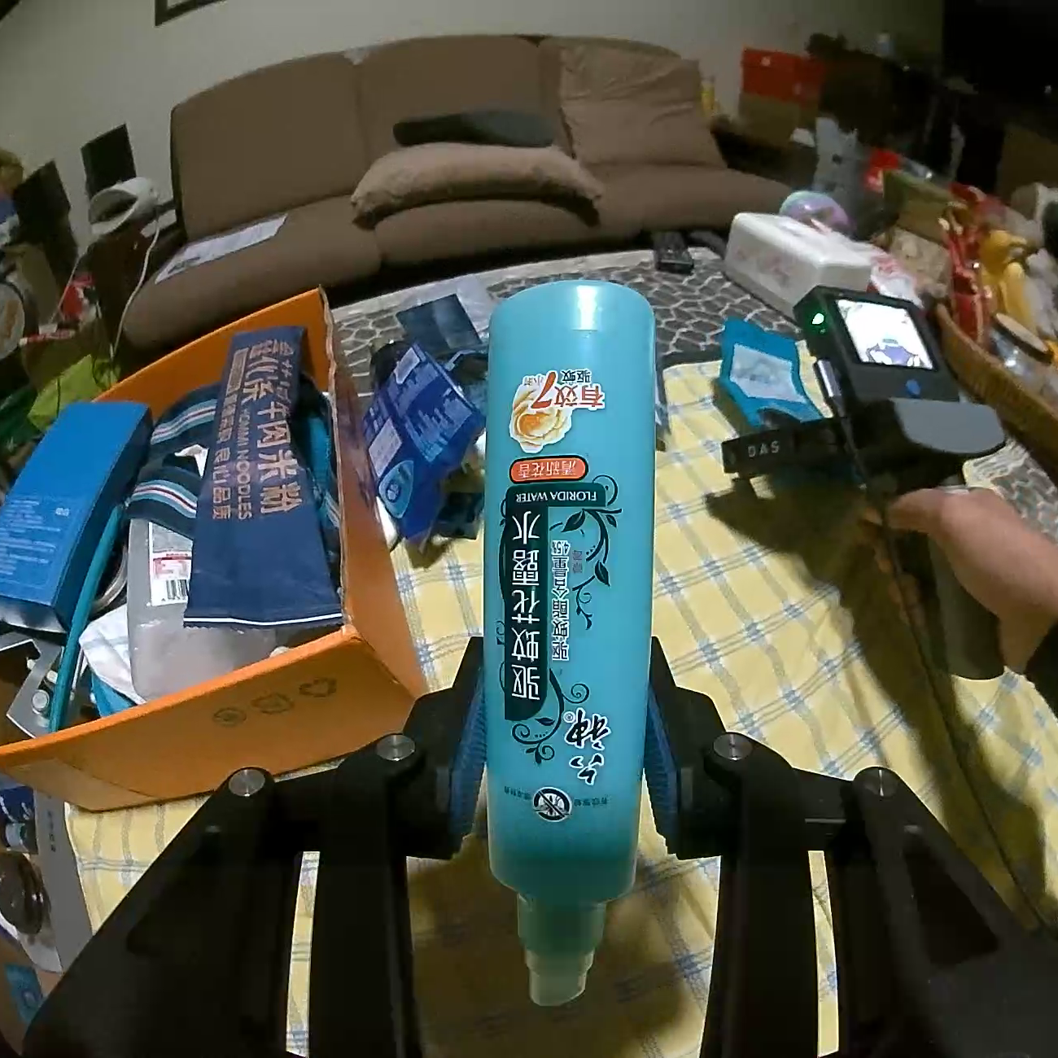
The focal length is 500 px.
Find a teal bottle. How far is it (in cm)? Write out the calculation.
Position in the image: (572, 351)
Edge pixels: (484, 641), (649, 644)
Apparent size = √((649 - 484)² + (644 - 641)²) = 165 px
Real size ≈ 3.3 cm
Distance from the camera = focal length × real size / apparent size = 500 × 3.3 / 165 = 10.0 cm
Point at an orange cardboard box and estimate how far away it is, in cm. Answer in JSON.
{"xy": [346, 688], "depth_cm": 15.2}
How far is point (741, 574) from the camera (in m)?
0.282
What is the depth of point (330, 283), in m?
0.870
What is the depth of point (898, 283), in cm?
50.5
